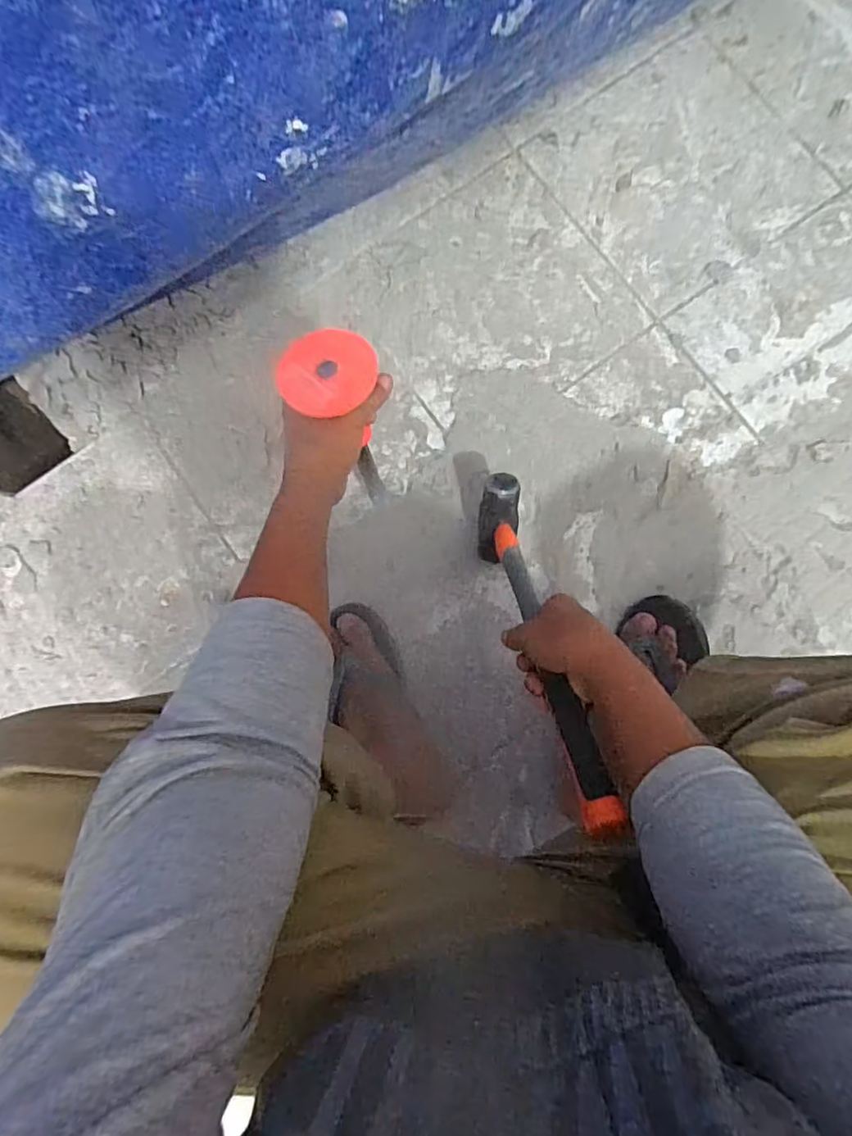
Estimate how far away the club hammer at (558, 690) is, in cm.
52.2
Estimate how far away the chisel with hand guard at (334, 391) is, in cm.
57.2
